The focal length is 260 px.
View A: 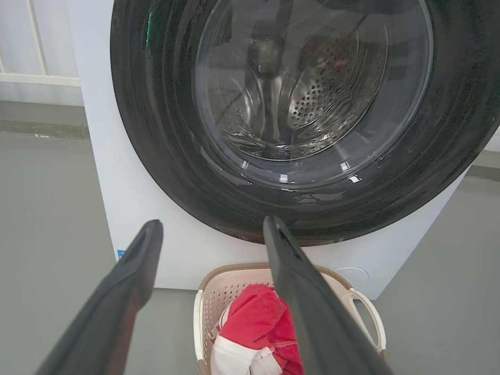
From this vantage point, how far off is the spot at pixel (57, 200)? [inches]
25.9 inches

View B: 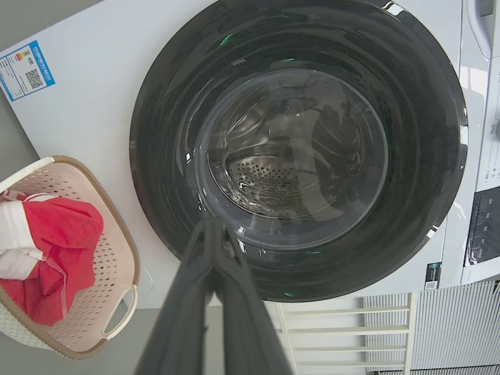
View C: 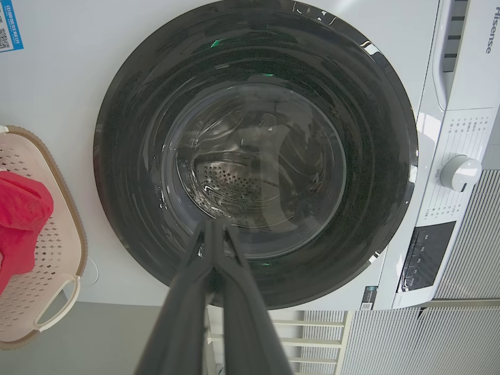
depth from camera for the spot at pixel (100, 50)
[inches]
12.6 inches

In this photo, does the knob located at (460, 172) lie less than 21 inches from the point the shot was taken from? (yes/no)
Yes

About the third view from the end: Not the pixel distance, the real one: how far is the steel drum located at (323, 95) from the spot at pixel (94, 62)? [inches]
11.5 inches

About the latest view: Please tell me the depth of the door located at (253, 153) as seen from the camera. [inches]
16.3 inches

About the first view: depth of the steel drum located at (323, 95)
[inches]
14.3 inches

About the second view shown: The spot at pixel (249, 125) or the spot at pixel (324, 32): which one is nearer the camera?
The spot at pixel (324, 32)

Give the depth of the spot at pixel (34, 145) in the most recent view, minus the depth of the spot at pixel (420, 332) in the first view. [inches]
-9.1 inches

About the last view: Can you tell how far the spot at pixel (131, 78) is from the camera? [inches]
12.4 inches

